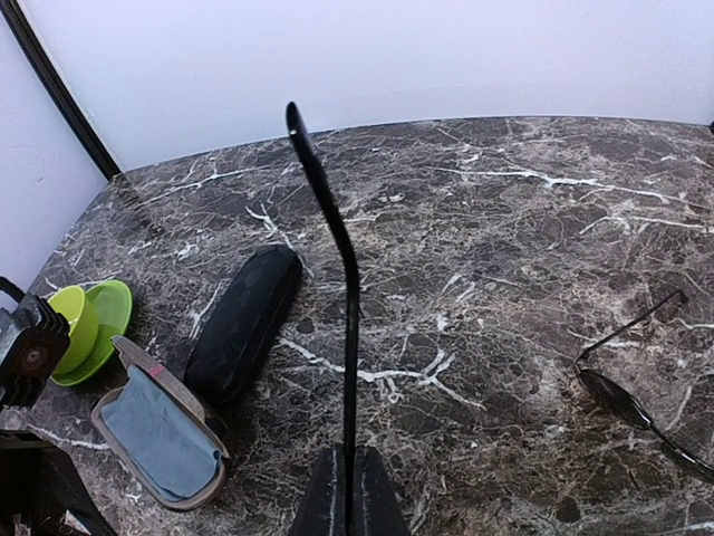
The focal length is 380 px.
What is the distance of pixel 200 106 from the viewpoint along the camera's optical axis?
0.598 metres

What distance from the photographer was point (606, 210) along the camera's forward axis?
12.37 inches

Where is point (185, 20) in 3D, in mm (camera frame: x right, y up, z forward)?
(-250, 386, 473)

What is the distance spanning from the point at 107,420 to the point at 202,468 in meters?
0.115

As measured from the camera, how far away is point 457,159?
1.390 feet

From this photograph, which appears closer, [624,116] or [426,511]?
[426,511]

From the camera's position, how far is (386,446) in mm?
240

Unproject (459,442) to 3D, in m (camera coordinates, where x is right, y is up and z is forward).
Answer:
(0.074, -0.114, 0.227)

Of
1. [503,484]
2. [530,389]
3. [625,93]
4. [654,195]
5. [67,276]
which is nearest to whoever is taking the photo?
[503,484]

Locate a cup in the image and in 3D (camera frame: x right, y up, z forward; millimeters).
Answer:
(84, 324), at (-285, -60, 346)

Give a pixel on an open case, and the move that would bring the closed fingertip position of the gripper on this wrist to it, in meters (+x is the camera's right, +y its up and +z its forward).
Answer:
[157, 436], offset (-0.157, -0.087, 0.178)

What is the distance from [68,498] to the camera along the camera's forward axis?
0.434 ft

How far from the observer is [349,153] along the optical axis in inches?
19.28

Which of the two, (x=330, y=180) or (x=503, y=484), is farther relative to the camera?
(x=330, y=180)

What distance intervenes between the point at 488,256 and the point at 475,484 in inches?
7.54

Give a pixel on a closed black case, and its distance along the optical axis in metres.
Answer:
(245, 318), 0.298 metres

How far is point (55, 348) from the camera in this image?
14.0 cm

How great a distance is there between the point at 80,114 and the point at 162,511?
0.806 m

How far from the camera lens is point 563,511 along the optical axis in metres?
0.175

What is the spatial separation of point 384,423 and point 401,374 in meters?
0.040
